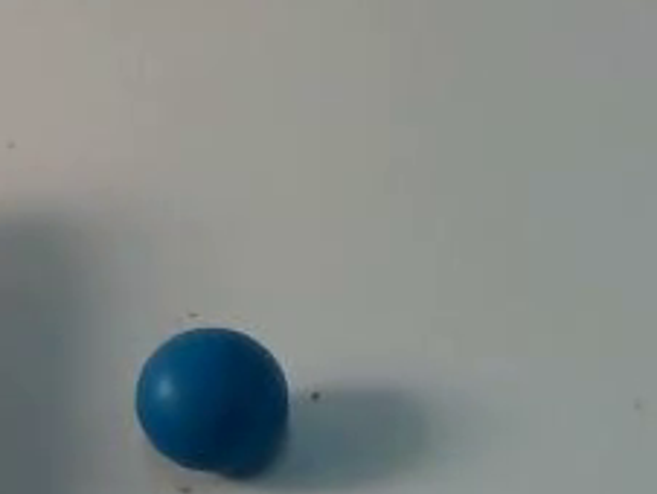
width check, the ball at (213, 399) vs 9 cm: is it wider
no

